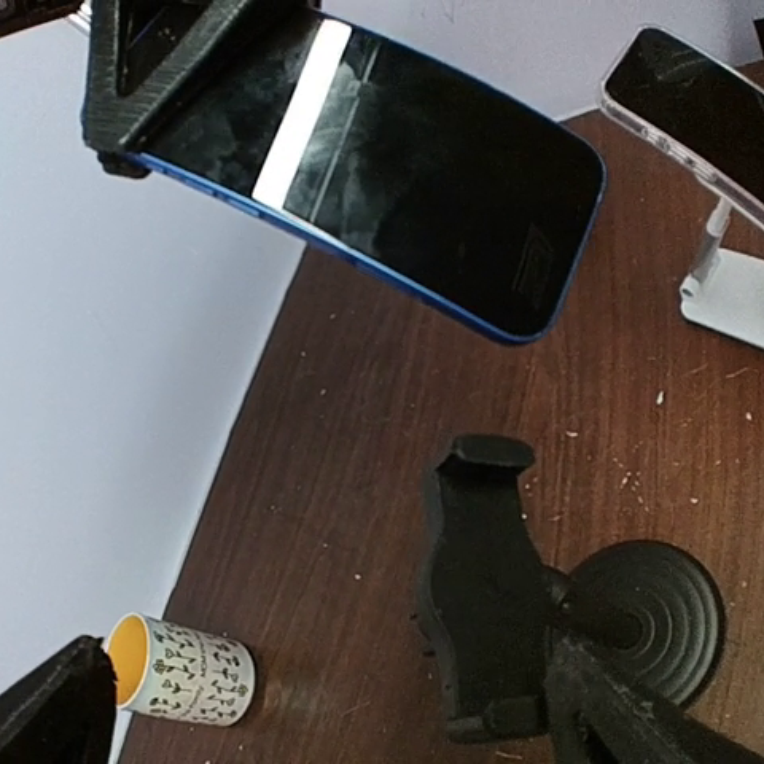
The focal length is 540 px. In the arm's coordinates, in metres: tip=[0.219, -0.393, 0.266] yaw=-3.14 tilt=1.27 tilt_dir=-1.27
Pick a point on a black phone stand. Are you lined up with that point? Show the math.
Black phone stand: at (491, 594)
Going straight down, the gripper lands at: (635, 714)
Error right in the picture: about 0.017 m (as if seen from straight overhead; perspective puts the point's pixel left of the landing spot)
Error up in the picture: about 0.023 m
Picture right, in the arm's axes = (cos(yaw), sin(yaw)) = (cos(-3.14), sin(-3.14)) = (-1.000, -0.002)
Picture up, in the arm's axes = (-sin(yaw), cos(yaw)) = (0.002, -1.000)
Move = error right * picture right + error up * picture up = 0.017 * (-1.000, -0.002) + 0.023 * (0.002, -1.000) = (-0.017, -0.023) m
New position = tip + move = (0.219, -0.393) + (-0.017, -0.023) = (0.202, -0.416) m
Distance to move = sqrt((-0.017)^2 + (-0.023)^2) = 0.029 m
Lined up (within 0.02 m)? 0.029 >= 0.02, so no
